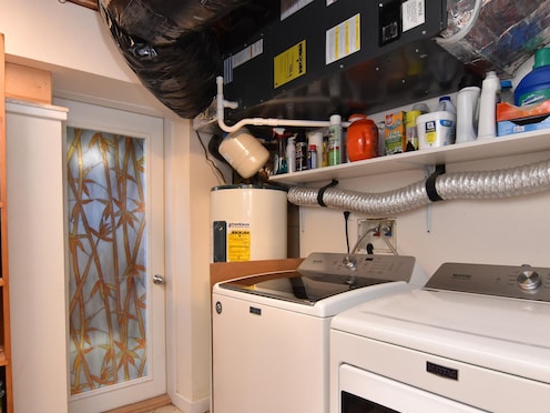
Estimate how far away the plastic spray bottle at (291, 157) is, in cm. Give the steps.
Endpoints: (291, 136), (291, 173)
True size ≈ 21.1 cm
Size in pixels = 173 - 136 = 37 px
Focal length ≈ 370 px
Distance from the camera = focal length * true size / size in pixels = 370 * 21.1 / 37 = 211.0 cm
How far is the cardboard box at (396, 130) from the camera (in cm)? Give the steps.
Endpoints: (393, 112), (395, 154)
True size ≈ 18.5 cm
Size in pixels = sqrt((395 - 393)^2 + (154 - 112)^2) = 42 px
Distance from the camera = focal length * true size / size in pixels = 370 * 18.5 / 42 = 163.0 cm
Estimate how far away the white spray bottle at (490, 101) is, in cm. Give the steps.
Endpoints: (491, 71), (486, 139)
True size ≈ 24.0 cm
Size in pixels = sqrt((491 - 486)^2 + (139 - 71)^2) = 68 px
Distance from the camera = focal length * true size / size in pixels = 370 * 24.0 / 68 = 130.6 cm
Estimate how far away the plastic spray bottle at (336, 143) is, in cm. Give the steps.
Endpoints: (335, 114), (335, 165)
True size ≈ 25.4 cm
Size in pixels = 165 - 114 = 51 px
Distance from the camera = focal length * true size / size in pixels = 370 * 25.4 / 51 = 184.3 cm
